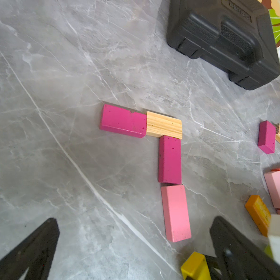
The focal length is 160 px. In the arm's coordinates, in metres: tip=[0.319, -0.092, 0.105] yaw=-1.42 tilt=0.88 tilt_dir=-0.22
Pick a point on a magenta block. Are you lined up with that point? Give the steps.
Magenta block: at (169, 159)
Where the gripper would land if lowered straight down: (100, 213)
Error right in the image: about 0.086 m
Error up in the image: about 0.061 m
Image right, in the arm's axes = (cos(yaw), sin(yaw)) = (cos(-1.42), sin(-1.42)) = (0.150, -0.989)
Image up, in the arm's axes = (-sin(yaw), cos(yaw)) = (0.989, 0.150)
Move = error right * image right + error up * image up = 0.086 * (0.150, -0.989) + 0.061 * (0.989, 0.150) = (0.073, -0.076) m
Goal = tip + move = (0.319, -0.092) + (0.073, -0.076) = (0.392, -0.168) m
Length of the move = sqrt(0.073^2 + (-0.076)^2) = 0.105 m
Lined up (within 0.02 m)? 0.105 >= 0.02, so no
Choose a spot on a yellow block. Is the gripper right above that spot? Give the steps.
Yellow block: at (194, 265)
Where the gripper would land if lowered straight down: (100, 213)
Error right in the image: about 0.109 m
Error up in the image: about -0.056 m
Image right, in the arm's axes = (cos(yaw), sin(yaw)) = (cos(-1.42), sin(-1.42)) = (0.150, -0.989)
Image up, in the arm's axes = (-sin(yaw), cos(yaw)) = (0.989, 0.150)
Move = error right * image right + error up * image up = 0.109 * (0.150, -0.989) + (-0.056) * (0.989, 0.150) = (-0.039, -0.116) m
Goal = tip + move = (0.319, -0.092) + (-0.039, -0.116) = (0.280, -0.208) m
Length of the move = sqrt((-0.039)^2 + (-0.116)^2) = 0.122 m
Lined up (within 0.02 m)? 0.122 >= 0.02, so no
